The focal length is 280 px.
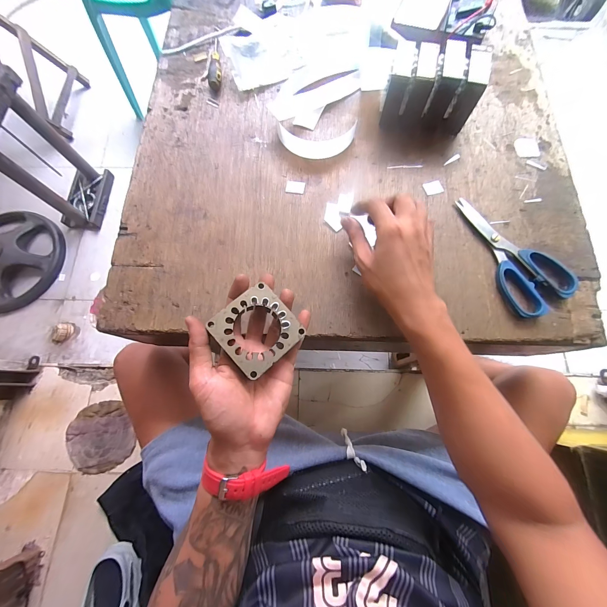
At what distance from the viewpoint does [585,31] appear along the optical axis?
5.236ft

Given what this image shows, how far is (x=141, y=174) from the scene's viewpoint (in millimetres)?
415

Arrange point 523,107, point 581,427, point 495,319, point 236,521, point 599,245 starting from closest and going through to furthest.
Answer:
point 236,521, point 495,319, point 523,107, point 581,427, point 599,245

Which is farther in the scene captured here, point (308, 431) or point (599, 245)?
point (599, 245)

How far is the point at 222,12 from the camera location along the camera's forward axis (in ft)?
1.685

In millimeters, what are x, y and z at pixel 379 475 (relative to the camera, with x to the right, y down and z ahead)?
(109, 247, 400)

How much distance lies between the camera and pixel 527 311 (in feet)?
1.133

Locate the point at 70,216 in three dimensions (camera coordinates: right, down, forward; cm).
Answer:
(-89.2, -33.5, 106.9)

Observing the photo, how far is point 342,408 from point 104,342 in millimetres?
885

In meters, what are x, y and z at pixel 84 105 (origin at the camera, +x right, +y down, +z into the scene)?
(-1.010, -0.915, 1.287)

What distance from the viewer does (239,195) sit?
15.84 inches

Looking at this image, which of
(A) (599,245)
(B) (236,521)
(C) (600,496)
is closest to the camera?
(B) (236,521)

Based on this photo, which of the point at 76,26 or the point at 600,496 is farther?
the point at 76,26

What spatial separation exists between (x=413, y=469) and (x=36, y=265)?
139.8cm

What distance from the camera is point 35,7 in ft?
4.164

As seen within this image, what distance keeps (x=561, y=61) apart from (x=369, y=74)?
2164 mm

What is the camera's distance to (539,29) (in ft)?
5.761

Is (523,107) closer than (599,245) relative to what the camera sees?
Yes

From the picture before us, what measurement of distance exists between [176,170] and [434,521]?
608 millimetres

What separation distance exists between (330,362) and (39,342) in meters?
1.117

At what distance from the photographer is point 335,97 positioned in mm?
451

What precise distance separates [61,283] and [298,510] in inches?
48.55

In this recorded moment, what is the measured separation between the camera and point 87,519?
0.724 metres
